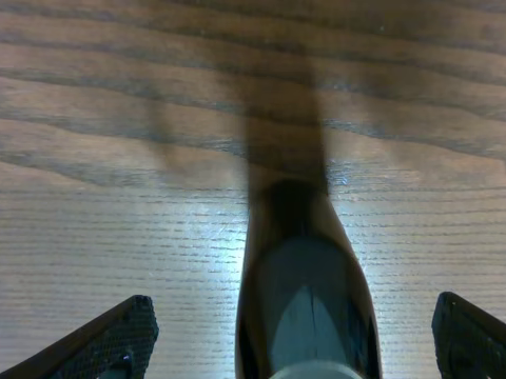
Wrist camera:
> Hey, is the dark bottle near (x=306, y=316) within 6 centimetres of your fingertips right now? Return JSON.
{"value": true}
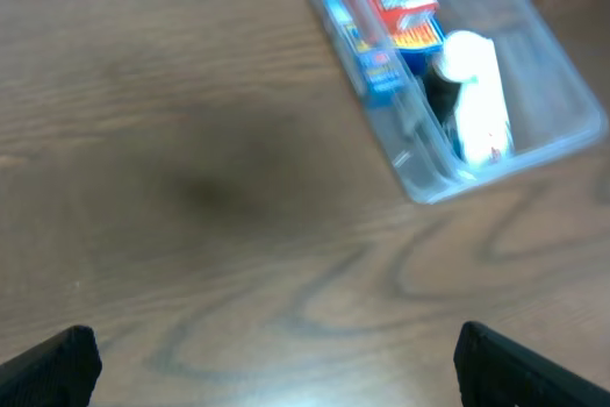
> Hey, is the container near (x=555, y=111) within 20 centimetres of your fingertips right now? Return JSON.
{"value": false}
